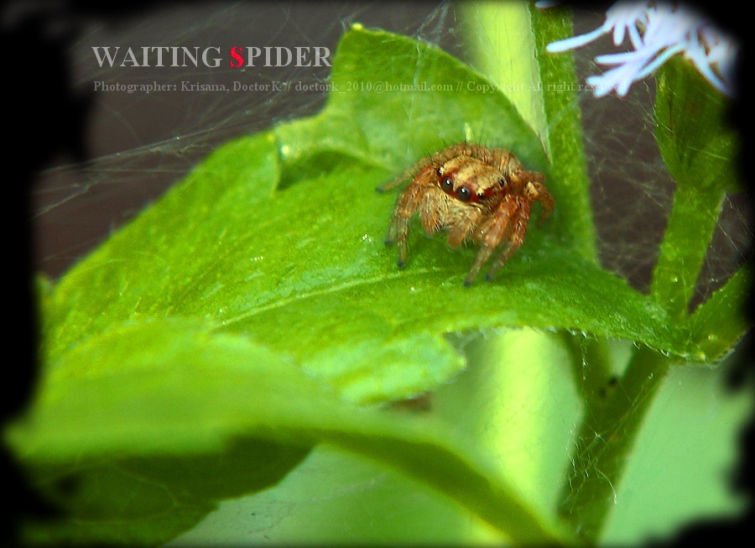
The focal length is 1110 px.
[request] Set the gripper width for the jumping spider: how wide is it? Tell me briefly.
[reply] 0.4 inches
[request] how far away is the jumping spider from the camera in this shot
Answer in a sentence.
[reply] I'd estimate 3.0 inches.
